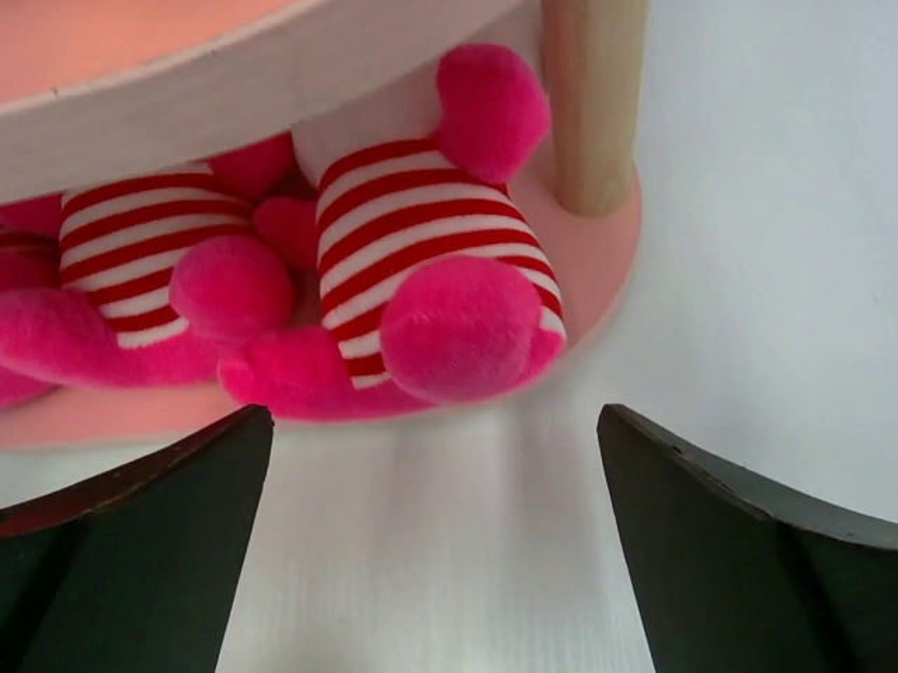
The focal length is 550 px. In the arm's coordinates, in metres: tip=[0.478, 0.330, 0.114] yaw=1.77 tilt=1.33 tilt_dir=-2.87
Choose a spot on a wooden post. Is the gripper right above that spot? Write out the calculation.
Wooden post: at (594, 38)
Spot straight below the gripper: (494, 479)
Offset right in the picture ~ 0.054 m
Offset up in the picture ~ 0.095 m
Picture right, in the arm's axes = (cos(yaw), sin(yaw)) = (cos(1.77), sin(1.77)) = (-0.198, 0.980)
Picture up, in the arm's axes = (-sin(yaw), cos(yaw)) = (-0.980, -0.198)
Move = offset right * picture right + offset up * picture up = 0.054 * (-0.198, 0.980) + 0.095 * (-0.980, -0.198) = (-0.104, 0.034) m
Target = tip + move = (0.478, 0.330) + (-0.104, 0.034) = (0.374, 0.364) m
Distance to move = sqrt((-0.104)**2 + 0.034**2) = 0.109 m
Lined up (within 0.02 m)? 0.109 >= 0.02, so no
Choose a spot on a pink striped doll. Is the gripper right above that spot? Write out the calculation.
Pink striped doll: at (441, 302)
Spot straight below the gripper: (494, 479)
Offset right in the picture ~ 0.008 m, ignoring height (the point only appears left of the landing spot because of the viewpoint)
Offset up in the picture ~ 0.023 m
Picture right, in the arm's axes = (cos(yaw), sin(yaw)) = (cos(1.77), sin(1.77)) = (-0.198, 0.980)
Picture up, in the arm's axes = (-sin(yaw), cos(yaw)) = (-0.980, -0.198)
Move = offset right * picture right + offset up * picture up = 0.008 * (-0.198, 0.980) + 0.023 * (-0.980, -0.198) = (-0.024, 0.003) m
Target = tip + move = (0.478, 0.330) + (-0.024, 0.003) = (0.454, 0.333) m
Distance to move = sqrt((-0.024)**2 + 0.003**2) = 0.024 m
Lined up (within 0.02 m)? 0.024 >= 0.02, so no
